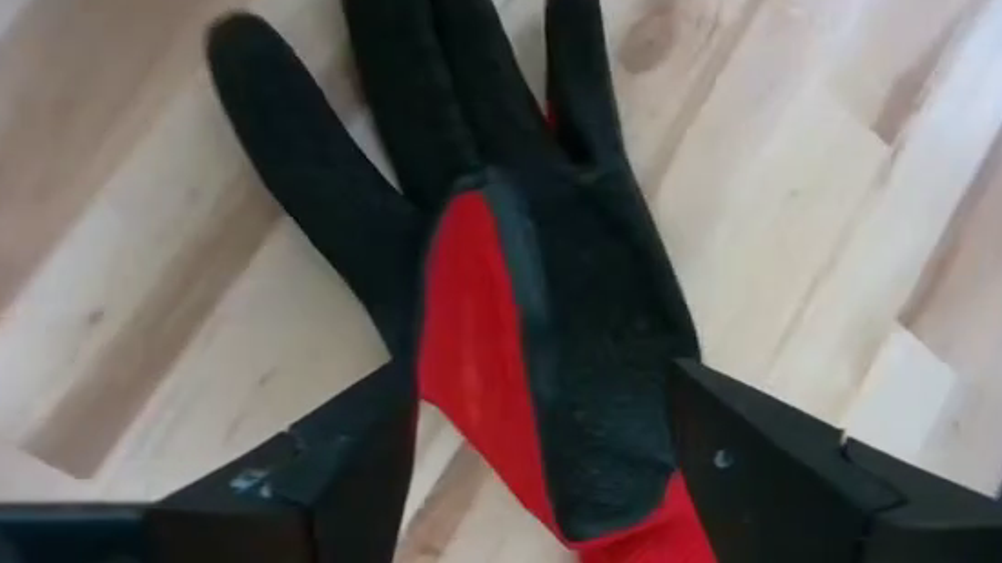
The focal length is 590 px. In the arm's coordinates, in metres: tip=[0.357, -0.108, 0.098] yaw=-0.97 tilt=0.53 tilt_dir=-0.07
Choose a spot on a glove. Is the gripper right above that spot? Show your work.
Glove: at (501, 263)
Where the gripper would land: (453, 367)
Error right in the image ≈ 0.011 m
Error up in the image ≈ 0.028 m
Image right, in the arm's axes = (cos(yaw), sin(yaw)) = (cos(-0.97), sin(-0.97)) = (0.565, -0.825)
Image up, in the arm's axes = (-sin(yaw), cos(yaw)) = (0.825, 0.565)
Move = error right · image right + error up · image up = 0.011 · (0.565, -0.825) + 0.028 · (0.825, 0.565) = (0.029, 0.007) m
New position = tip + move = (0.357, -0.108) + (0.029, 0.007) = (0.386, -0.101) m
Length of the move = √(0.029² + 0.007²) = 0.030 m
Lined up (within 0.02 m)? 0.030 ≥ 0.02, so no
